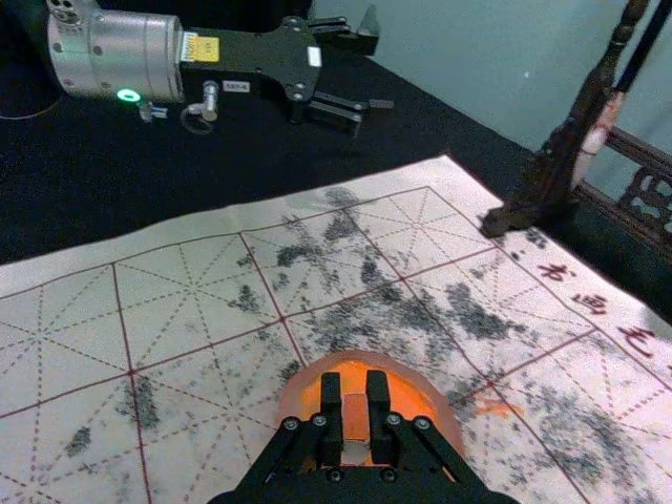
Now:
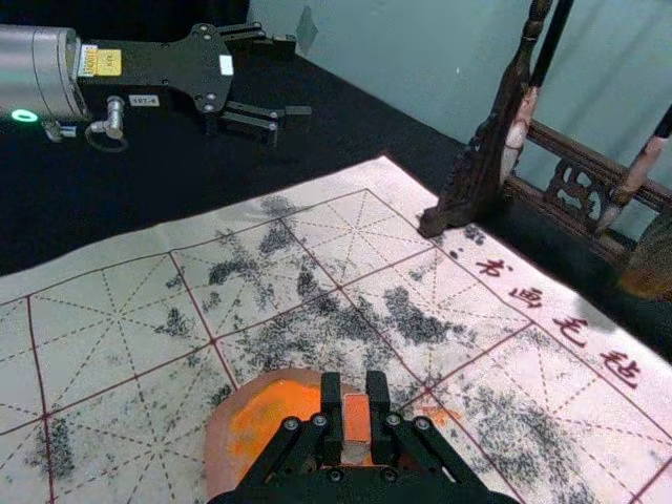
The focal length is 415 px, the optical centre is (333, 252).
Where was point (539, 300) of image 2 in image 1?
[603, 308]
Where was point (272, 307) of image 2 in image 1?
[337, 292]
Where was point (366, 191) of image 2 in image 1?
[428, 188]
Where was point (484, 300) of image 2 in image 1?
[546, 303]
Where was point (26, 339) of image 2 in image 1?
[113, 302]
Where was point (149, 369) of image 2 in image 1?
[223, 339]
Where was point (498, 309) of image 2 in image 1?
[560, 312]
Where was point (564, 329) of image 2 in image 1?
[629, 338]
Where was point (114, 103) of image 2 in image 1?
[210, 87]
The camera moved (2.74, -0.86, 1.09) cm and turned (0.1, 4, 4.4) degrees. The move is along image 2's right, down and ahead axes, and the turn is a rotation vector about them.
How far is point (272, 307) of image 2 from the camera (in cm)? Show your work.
Same point in image 1: (337, 292)
Lens distortion: small
With the camera's turn undone = (337, 292) rotated by (-0.1, -4, -4.4) degrees = (311, 293)
Shift in x = 311 − 272 = 39 px
Pixels from centre = 311 − 333 = -22 px
Depth = (focal length × move right − pixels from centre × move ahead) / shift = (415 × 2.74 − (-22) × 1.09) / 39 = (1137.1 − (-23.98)) / 39 = 1161.08 / 39 = 29.8 cm
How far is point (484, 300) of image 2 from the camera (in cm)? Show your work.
Same point in image 1: (546, 303)
Lens distortion: small
With the camera's turn undone = (546, 303) rotated by (-0.1, -4, -4.4) degrees = (514, 287)
Shift in x = 514 − 484 = 30 px
Pixels from centre = 514 − 333 = 181 px
Depth = (focal length × move right − pixels from centre × move ahead) / shift = (415 × 2.74 − 181 × 1.09) / 30 = (1137.1 − 197.29) / 30 = 939.81 / 30 = 31.3 cm
